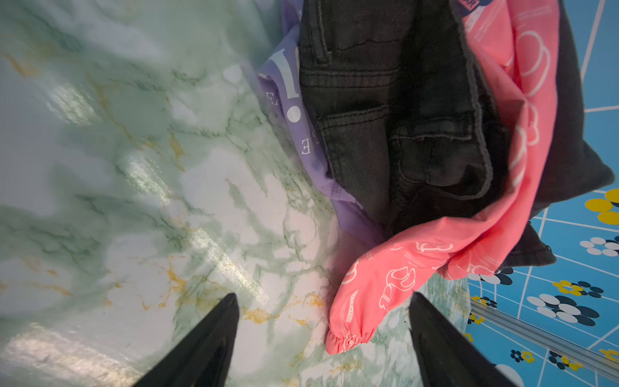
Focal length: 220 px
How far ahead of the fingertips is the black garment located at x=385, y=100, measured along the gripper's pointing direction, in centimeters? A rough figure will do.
roughly 13 cm
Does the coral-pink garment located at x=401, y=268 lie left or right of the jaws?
right
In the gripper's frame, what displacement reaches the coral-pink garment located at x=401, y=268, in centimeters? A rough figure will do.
9 cm right, 10 cm down and 11 cm forward
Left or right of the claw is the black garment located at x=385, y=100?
right
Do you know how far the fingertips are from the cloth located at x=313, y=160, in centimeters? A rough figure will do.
roughly 10 cm
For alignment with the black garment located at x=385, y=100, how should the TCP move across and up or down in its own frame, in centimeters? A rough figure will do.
6 cm right and 6 cm up
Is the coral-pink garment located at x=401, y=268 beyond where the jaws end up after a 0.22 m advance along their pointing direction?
no
